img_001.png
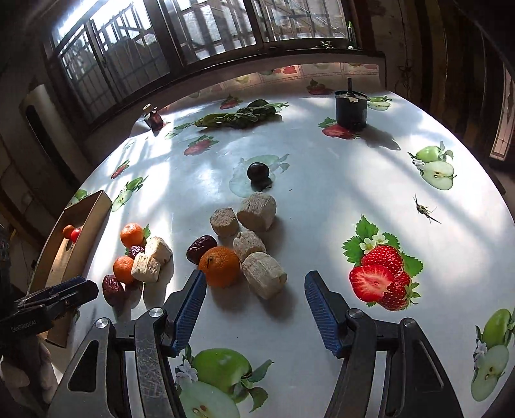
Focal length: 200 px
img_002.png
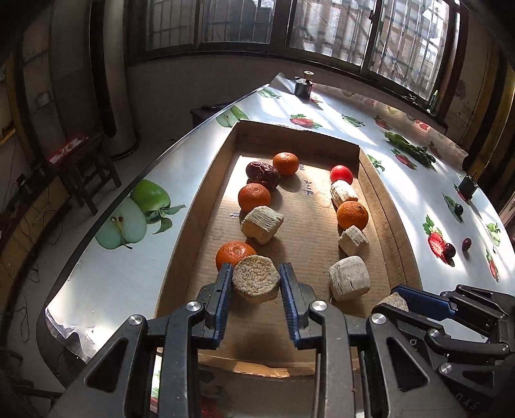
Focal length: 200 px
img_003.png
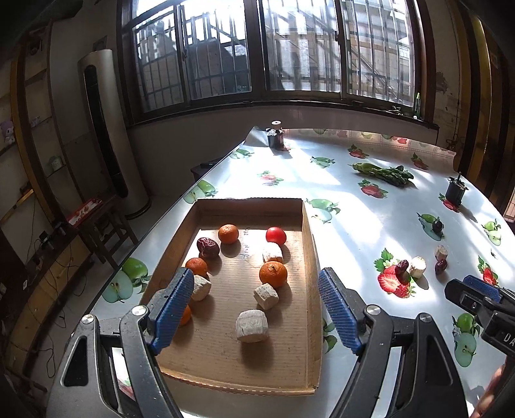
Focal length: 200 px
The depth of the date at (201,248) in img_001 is 18 centimeters.
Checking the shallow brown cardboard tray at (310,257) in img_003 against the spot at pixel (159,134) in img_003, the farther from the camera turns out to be the spot at pixel (159,134) in img_003.
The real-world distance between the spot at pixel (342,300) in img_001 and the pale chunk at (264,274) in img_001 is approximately 7 centimeters.
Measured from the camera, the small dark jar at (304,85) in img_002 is 53 centimeters away.
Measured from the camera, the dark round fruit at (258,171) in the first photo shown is 23 centimeters away.
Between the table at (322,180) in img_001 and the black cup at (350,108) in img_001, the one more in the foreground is the table.
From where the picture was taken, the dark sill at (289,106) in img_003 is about 118 centimeters away.
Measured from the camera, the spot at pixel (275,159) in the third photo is 60 centimeters away.
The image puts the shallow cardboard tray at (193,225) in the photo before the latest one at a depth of 16 centimeters.
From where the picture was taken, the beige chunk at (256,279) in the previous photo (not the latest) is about 11 centimeters away.
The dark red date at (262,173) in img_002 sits 21 centimeters from the camera.
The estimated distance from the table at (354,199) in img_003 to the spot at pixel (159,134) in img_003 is 175 centimeters.
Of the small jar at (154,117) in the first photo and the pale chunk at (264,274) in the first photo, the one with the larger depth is the small jar.
